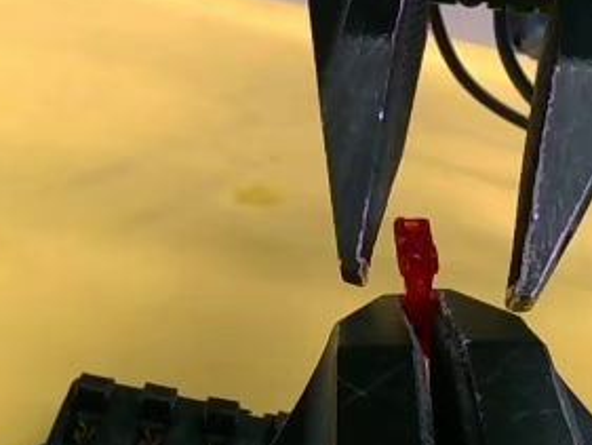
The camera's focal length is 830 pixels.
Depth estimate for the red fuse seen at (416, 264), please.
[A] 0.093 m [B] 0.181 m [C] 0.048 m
A

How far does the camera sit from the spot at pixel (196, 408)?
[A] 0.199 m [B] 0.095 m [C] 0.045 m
A

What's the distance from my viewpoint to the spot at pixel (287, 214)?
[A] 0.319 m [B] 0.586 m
A

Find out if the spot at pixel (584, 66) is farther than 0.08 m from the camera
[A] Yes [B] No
A

